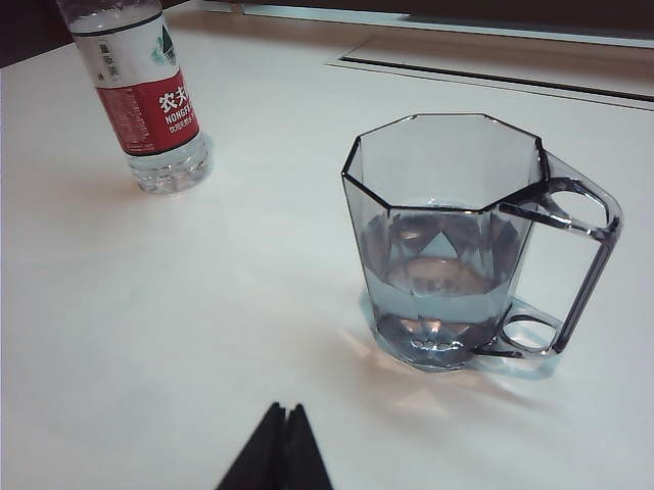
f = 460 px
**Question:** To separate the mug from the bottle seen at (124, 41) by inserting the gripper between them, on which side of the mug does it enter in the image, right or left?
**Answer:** Left.

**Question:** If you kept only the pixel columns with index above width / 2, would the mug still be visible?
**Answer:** Yes.

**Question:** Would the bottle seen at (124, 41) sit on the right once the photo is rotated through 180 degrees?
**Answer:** Yes.

